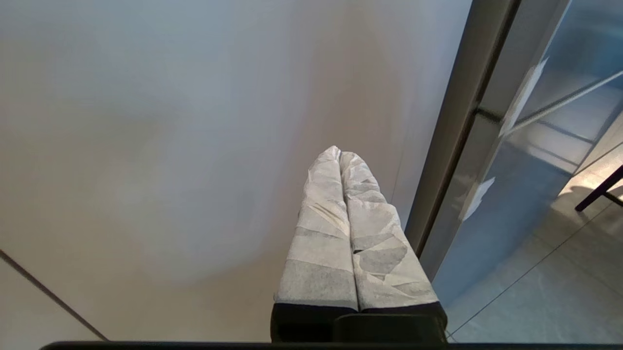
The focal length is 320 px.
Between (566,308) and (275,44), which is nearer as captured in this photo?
(275,44)

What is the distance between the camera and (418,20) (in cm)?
34.5

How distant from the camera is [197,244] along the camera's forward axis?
1.178 feet

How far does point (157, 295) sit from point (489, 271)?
1.099m

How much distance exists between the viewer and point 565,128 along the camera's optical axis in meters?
0.591

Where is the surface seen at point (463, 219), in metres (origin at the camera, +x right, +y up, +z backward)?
(0.277, -0.076, -0.578)

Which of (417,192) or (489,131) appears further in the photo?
(417,192)

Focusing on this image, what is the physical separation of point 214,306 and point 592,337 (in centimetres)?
119.8

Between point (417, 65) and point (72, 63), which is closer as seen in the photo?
point (72, 63)

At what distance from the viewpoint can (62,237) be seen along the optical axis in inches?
10.59

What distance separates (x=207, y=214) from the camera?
34.0 cm

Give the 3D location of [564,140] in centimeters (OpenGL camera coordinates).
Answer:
(50.9, 7.7, -63.2)

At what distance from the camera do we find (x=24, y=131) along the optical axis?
212 mm

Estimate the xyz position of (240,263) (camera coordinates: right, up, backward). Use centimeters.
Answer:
(-9.6, -11.4, -42.3)

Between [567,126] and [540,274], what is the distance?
0.787m

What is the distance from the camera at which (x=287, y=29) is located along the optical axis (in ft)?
0.885

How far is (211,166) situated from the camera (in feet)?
1.011

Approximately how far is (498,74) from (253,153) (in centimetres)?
34.7

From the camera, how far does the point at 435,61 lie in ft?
1.328

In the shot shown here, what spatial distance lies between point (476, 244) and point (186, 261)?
2.163 feet

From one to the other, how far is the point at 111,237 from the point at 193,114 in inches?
5.62

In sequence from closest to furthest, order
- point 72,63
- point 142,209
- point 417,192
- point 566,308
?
1. point 72,63
2. point 142,209
3. point 417,192
4. point 566,308

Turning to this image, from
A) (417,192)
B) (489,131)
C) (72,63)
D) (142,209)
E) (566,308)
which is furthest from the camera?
(566,308)
